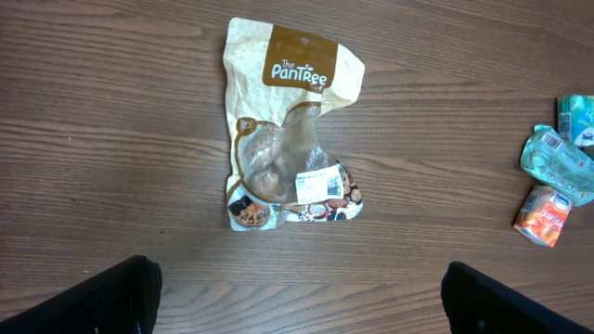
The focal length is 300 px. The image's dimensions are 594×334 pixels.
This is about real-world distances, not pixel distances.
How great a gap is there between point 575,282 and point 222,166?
56.5cm

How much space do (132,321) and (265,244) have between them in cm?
26.6

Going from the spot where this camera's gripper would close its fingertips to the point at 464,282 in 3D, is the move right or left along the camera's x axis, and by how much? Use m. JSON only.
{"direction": "right", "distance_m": 0.048}

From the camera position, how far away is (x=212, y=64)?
1.095ft

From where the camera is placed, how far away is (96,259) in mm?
304

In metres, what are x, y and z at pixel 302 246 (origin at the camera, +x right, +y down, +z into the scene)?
(0.004, 0.093, 0.358)

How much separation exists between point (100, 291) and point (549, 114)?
1.943 feet

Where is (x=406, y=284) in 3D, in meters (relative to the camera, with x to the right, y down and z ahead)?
(0.141, 0.152, 0.392)

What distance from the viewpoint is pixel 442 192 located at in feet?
1.338

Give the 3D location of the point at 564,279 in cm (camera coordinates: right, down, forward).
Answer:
(41.1, 17.3, 46.1)

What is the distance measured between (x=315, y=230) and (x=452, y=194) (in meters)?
0.201

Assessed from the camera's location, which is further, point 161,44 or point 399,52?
point 399,52

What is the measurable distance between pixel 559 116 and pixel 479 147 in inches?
6.00

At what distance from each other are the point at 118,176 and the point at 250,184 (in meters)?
0.136

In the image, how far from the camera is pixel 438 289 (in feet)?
1.326

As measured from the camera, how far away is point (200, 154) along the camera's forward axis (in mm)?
330

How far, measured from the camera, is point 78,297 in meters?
0.066

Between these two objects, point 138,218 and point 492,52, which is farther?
point 492,52

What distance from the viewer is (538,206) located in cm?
42.0

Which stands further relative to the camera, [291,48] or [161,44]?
[161,44]

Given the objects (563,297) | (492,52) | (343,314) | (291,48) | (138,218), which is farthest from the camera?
(563,297)

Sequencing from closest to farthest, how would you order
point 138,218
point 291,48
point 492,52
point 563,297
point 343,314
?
point 291,48, point 138,218, point 343,314, point 492,52, point 563,297

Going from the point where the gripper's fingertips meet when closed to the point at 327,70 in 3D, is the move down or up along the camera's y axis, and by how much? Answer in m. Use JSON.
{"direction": "up", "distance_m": 0.129}

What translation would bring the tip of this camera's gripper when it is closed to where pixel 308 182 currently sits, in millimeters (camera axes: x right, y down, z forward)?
(11, -19, 210)

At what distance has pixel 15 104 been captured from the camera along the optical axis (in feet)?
0.944

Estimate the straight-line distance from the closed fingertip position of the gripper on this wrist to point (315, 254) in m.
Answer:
0.276

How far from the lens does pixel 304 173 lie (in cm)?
30.8
